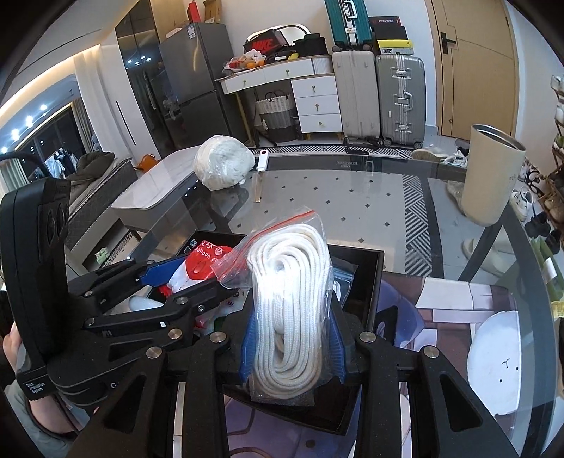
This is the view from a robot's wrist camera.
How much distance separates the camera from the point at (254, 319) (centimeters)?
9.4 cm

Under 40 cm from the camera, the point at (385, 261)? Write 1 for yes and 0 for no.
1

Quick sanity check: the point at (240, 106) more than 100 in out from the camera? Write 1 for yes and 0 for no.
0

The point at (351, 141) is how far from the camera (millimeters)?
1501 mm

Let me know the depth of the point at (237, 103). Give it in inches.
66.4 in

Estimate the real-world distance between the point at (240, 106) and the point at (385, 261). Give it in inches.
80.3 in

